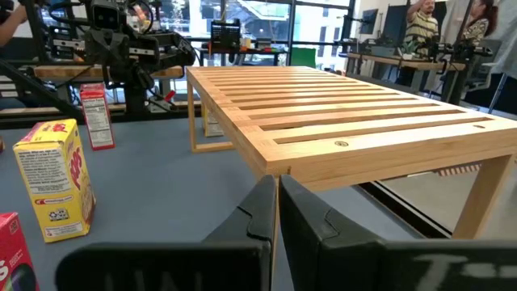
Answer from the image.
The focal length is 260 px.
Does the yellow cereal box located at x=49, y=149 come after or before the image centre in a right-to-left scan?

After.

To retreat from the small red cardboard cereal box located at x=95, y=109, should a gripper at the image's centre head right or left in the picture?

Right.

